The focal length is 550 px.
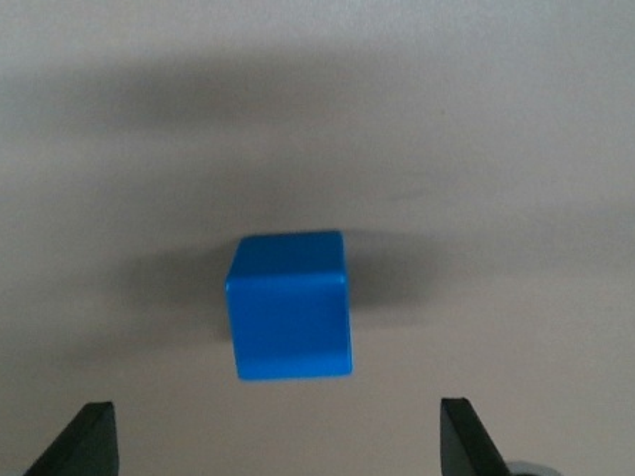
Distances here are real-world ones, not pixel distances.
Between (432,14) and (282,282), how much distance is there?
0.13m

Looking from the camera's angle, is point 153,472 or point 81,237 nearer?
point 81,237

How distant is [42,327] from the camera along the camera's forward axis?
282 mm

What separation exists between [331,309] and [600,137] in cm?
14.3

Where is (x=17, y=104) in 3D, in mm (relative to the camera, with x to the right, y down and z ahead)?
(-134, -60, 241)

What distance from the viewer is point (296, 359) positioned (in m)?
0.23

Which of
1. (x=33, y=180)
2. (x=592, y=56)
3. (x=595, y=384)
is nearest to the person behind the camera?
(x=592, y=56)

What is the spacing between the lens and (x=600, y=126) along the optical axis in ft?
0.79

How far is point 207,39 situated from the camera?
0.23 m

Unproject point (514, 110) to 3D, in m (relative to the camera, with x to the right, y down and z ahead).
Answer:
(0.087, -0.056, 0.240)

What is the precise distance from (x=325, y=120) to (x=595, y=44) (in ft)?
0.39

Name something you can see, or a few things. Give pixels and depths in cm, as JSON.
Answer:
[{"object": "blue block", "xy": [291, 307], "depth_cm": 22.4}]

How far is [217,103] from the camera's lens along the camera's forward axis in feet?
0.79

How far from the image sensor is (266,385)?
293mm

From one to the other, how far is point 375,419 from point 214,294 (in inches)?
4.35

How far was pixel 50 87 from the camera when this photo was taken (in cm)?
23.8

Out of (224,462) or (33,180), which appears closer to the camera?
(33,180)

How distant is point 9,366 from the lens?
291mm
